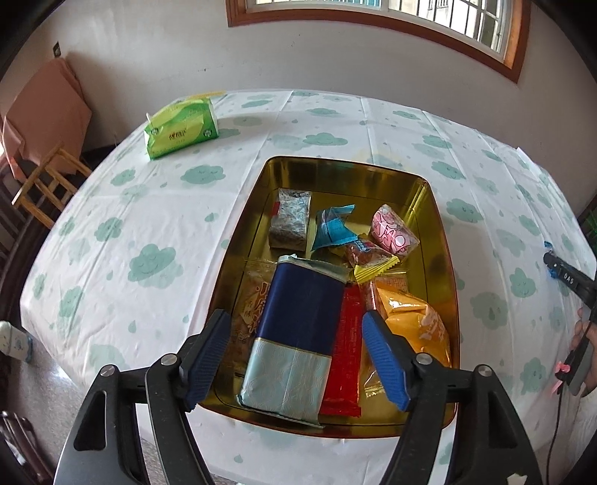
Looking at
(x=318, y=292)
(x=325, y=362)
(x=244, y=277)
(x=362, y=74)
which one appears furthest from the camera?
(x=362, y=74)

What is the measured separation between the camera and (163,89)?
102.7cm

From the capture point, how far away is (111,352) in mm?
163

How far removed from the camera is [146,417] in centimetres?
13.4

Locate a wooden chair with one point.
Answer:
(45, 186)

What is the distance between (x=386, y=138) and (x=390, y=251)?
0.837 feet

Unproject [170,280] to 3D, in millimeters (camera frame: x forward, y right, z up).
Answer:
(209, -129, -28)

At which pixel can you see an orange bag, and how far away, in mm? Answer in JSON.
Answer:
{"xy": [414, 321], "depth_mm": 131}

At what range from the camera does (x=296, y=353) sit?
0.14 m

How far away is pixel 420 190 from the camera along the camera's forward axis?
0.720ft

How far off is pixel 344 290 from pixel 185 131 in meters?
0.35

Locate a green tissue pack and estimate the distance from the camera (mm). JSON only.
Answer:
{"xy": [181, 127], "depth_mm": 310}

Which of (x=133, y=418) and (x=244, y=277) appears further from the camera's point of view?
(x=244, y=277)

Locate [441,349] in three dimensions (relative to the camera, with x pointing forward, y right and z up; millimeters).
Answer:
(124, 99, -65)

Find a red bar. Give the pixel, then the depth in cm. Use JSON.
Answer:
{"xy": [345, 351], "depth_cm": 15.7}

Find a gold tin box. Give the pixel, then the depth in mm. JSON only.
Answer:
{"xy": [446, 261], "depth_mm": 161}

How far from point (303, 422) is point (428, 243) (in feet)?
0.63

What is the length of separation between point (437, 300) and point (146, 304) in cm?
27.6

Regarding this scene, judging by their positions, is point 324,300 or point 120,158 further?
point 120,158

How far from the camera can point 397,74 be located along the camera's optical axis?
2.596ft

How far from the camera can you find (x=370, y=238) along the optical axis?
23.2 cm

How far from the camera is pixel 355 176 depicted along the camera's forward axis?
0.770 feet
